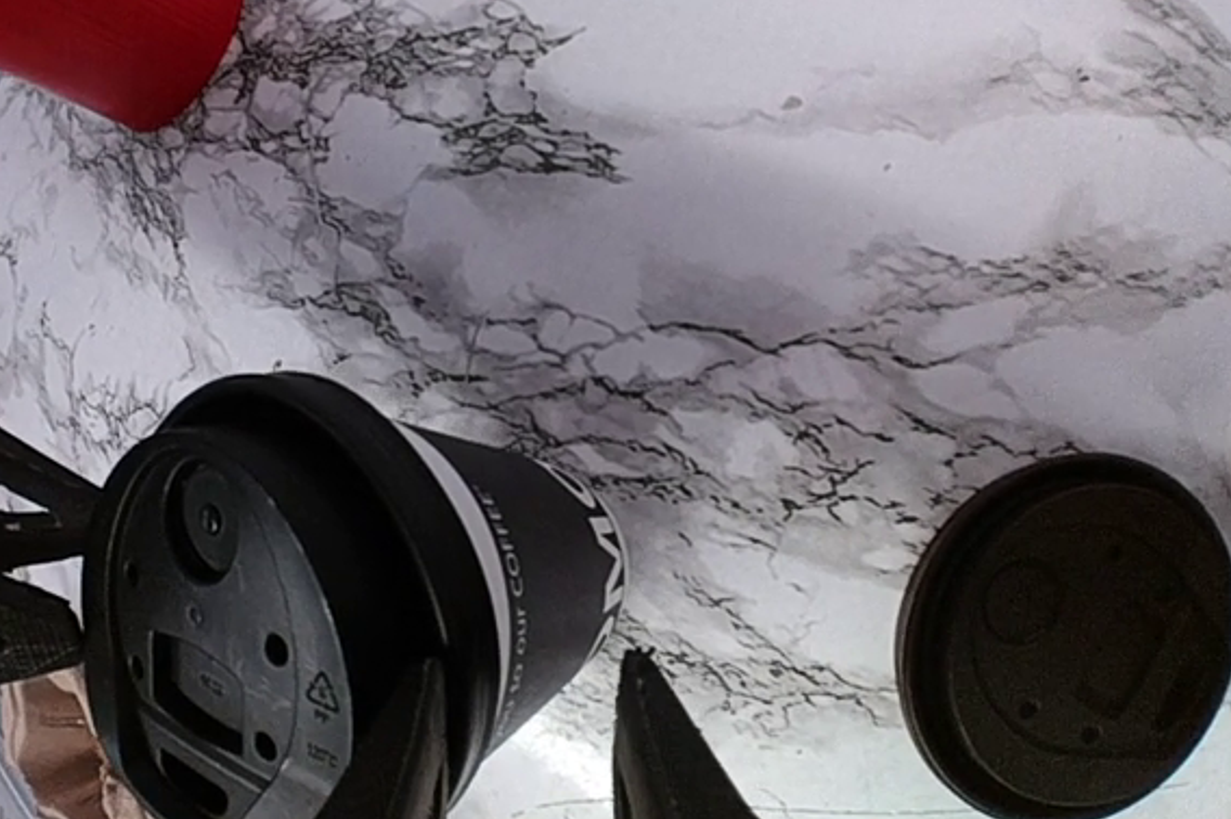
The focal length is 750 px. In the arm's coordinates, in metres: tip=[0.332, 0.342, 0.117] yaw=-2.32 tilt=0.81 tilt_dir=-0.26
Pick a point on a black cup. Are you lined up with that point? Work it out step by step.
Black cup: at (295, 544)
Spot straight below the gripper: (706, 594)
Error right in the picture: about -0.025 m
Error up in the picture: about 0.021 m
Picture right, in the arm's axes = (cos(yaw), sin(yaw)) = (cos(-2.32), sin(-2.32)) = (-0.681, -0.732)
Picture up, in the arm's axes = (-sin(yaw), cos(yaw)) = (0.732, -0.681)
Move = error right * picture right + error up * picture up = -0.025 * (-0.681, -0.732) + 0.021 * (0.732, -0.681) = (0.032, 0.004) m
Target = tip + move = (0.332, 0.342) + (0.032, 0.004) = (0.364, 0.346) m
Distance to move = sqrt(0.032^2 + 0.004^2) = 0.032 m
Lined up (within 0.02 m)? 0.032 >= 0.02, so no
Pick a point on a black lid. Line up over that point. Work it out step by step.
Black lid: at (1067, 614)
Spot straight below the gripper: (706, 594)
Error right in the picture: about 0.089 m
Error up in the picture: about -0.006 m
Picture right, in the arm's axes = (cos(yaw), sin(yaw)) = (cos(-2.32), sin(-2.32)) = (-0.681, -0.732)
Picture up, in the arm's axes = (-sin(yaw), cos(yaw)) = (0.732, -0.681)
Move = error right * picture right + error up * picture up = 0.089 * (-0.681, -0.732) + (-0.006) * (0.732, -0.681) = (-0.065, -0.061) m
Target = tip + move = (0.332, 0.342) + (-0.065, -0.061) = (0.267, 0.281) m
Distance to move = sqrt((-0.065)^2 + (-0.061)^2) = 0.089 m
Already lined up (within 0.02 m)? 0.089 >= 0.02, so no
